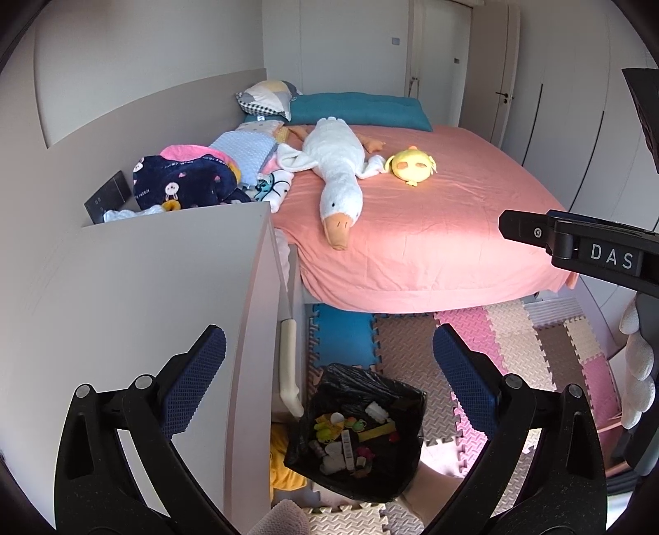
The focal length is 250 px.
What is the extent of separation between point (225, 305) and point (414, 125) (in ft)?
6.302

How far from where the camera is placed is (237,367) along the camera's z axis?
20.3 cm

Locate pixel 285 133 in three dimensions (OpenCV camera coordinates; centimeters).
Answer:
(-28.0, -78.6, 139.1)

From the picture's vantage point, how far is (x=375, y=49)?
6.627 ft

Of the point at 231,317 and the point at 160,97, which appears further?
the point at 160,97

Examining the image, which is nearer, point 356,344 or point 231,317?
point 231,317

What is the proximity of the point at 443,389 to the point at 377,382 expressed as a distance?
351 millimetres

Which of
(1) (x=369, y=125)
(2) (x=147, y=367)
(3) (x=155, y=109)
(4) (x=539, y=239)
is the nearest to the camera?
(4) (x=539, y=239)

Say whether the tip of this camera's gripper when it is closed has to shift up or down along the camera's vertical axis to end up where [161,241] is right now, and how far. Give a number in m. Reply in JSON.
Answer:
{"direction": "up", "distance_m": 0.066}

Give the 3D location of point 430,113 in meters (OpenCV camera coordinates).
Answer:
(1.657, -2.501, 3.514)

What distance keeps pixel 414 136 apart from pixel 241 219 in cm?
161.1

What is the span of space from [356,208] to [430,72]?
394.6 cm

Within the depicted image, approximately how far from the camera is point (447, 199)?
94.4 centimetres

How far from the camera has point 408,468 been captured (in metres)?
0.500

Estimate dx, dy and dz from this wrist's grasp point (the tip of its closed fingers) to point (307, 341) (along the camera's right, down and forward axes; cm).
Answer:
(-9.7, 28.9, 87.1)

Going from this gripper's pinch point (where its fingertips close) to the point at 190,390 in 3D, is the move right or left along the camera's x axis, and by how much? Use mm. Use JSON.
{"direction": "left", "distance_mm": 51}

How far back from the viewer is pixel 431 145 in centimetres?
142.6

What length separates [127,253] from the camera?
30.2 centimetres

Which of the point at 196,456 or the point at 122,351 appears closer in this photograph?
the point at 196,456

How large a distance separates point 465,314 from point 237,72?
2075 millimetres

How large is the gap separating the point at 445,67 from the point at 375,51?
1822 mm

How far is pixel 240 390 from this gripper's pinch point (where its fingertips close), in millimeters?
133

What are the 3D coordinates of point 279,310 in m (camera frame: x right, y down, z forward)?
(-0.116, 0.107, 0.556)

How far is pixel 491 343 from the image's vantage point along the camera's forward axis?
0.954 meters

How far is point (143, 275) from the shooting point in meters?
0.271

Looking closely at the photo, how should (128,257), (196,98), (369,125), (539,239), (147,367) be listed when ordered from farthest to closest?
1. (369,125)
2. (196,98)
3. (128,257)
4. (147,367)
5. (539,239)

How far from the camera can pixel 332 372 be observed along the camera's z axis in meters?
0.704
